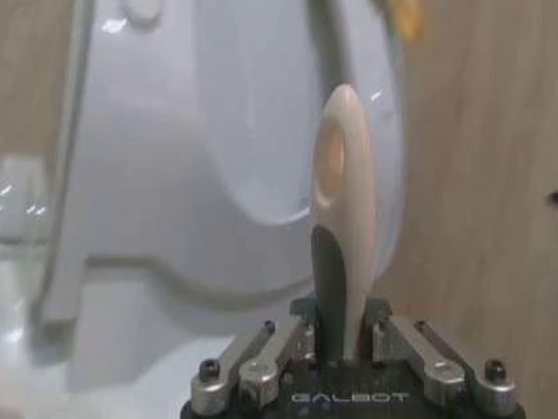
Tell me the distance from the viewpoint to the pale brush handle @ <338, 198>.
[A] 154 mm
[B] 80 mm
A
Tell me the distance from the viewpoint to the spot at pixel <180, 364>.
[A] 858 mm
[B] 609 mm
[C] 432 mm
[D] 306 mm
C
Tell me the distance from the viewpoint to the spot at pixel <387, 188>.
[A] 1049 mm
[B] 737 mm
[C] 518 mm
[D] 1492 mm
C
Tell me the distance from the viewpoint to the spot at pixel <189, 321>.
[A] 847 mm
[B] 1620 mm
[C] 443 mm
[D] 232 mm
C
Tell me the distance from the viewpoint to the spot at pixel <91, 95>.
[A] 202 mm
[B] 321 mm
B
